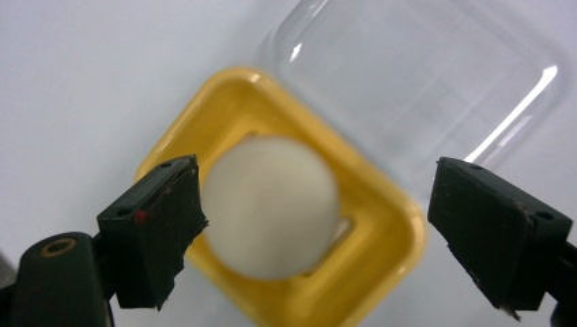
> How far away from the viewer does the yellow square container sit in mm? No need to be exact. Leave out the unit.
157
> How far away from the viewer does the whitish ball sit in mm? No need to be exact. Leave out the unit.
131
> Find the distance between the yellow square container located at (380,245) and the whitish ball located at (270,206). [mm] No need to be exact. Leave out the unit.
67
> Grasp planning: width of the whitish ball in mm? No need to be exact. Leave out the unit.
65
